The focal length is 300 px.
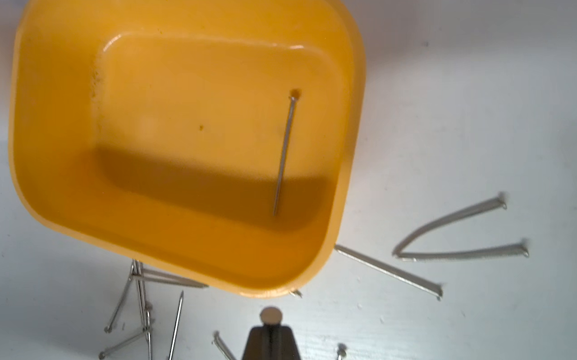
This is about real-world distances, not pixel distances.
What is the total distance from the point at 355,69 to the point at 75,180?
0.760 ft

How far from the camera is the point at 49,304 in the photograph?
0.299m

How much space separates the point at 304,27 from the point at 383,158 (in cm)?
9.7

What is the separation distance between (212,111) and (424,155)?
0.157 metres

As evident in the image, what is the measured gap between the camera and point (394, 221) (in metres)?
0.216

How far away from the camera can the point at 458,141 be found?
202 millimetres

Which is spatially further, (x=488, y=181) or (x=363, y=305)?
(x=363, y=305)

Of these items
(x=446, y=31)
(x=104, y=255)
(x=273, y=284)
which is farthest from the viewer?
(x=104, y=255)

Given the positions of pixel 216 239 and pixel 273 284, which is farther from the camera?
pixel 216 239

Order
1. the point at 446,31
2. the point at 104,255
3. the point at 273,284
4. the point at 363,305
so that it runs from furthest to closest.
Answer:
the point at 104,255, the point at 363,305, the point at 446,31, the point at 273,284

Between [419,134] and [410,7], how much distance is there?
78 millimetres

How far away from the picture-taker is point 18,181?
0.202 metres

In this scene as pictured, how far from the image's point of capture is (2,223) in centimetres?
30.6

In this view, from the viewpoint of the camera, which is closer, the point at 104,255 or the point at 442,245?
the point at 442,245

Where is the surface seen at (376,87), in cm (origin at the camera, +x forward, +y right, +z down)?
(21.1, 5.9, -6.0)

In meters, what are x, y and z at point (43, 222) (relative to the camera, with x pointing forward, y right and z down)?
(0.202, -0.172, 0.028)

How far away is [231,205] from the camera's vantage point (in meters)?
0.239

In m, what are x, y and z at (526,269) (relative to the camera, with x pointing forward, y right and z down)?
(0.201, 0.147, 0.052)

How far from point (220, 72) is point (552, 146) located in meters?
0.223

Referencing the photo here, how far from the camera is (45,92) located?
0.214 metres

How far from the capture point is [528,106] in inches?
7.56

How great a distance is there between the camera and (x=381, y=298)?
0.222 metres

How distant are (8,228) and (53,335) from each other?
0.116 meters
